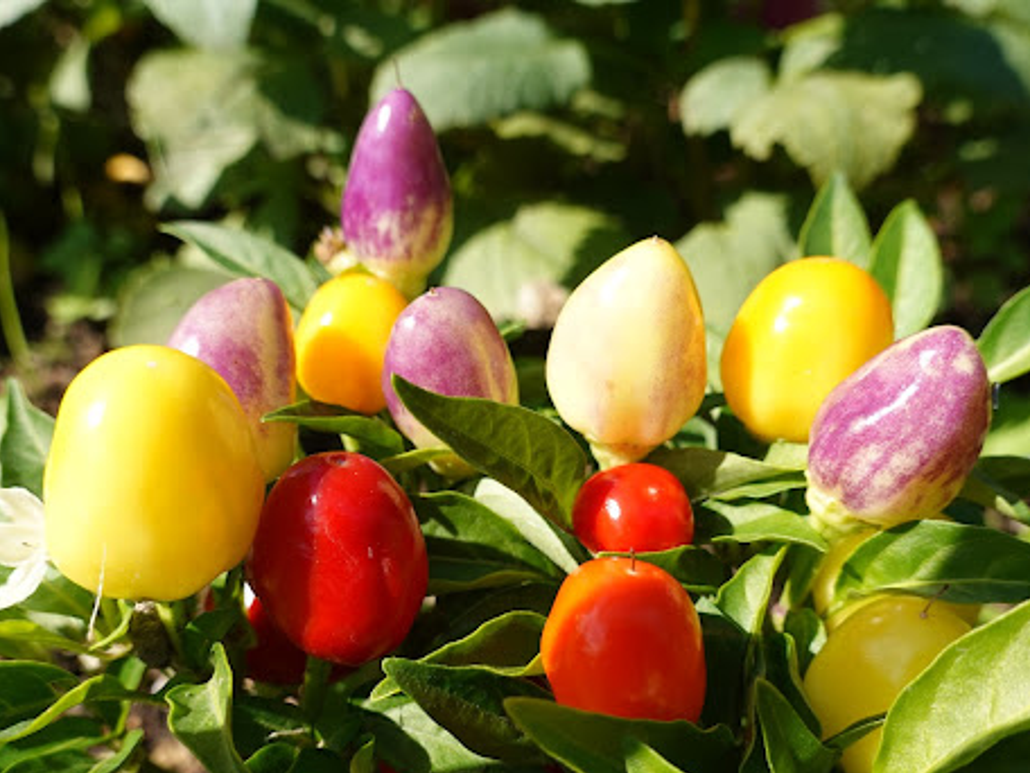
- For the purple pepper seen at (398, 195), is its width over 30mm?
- No.
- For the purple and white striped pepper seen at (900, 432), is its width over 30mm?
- No.
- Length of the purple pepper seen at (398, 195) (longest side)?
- It measures roughly 27mm.
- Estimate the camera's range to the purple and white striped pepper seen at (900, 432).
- Depth: 183mm.
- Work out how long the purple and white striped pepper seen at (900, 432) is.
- I'd guess 27mm.
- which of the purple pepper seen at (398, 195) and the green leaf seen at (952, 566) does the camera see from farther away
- The purple pepper is the more distant one.
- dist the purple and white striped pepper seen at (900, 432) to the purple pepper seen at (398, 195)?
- roughly 76mm
